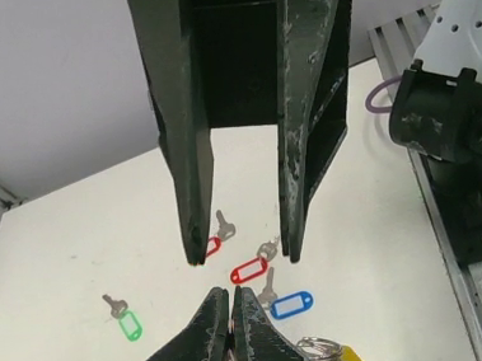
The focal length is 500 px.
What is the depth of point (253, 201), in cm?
64.6
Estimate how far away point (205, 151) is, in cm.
17.0
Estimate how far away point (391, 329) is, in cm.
47.6
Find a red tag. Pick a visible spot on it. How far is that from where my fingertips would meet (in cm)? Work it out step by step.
Where the fingertips would meet: at (234, 298), depth: about 14.9 cm
Red tag: at (254, 267), depth: about 58.8 cm
Forward = object depth - fingertip depth = 58.8 - 14.9 = 43.9 cm
Right of the fingertips: about 2.4 cm
Down from the fingertips: about 1.7 cm
Straight-line distance = sqrt(forward^2 + right^2 + down^2) = sqrt(43.9^2 + 2.4^2 + 1.7^2) = 44.0 cm
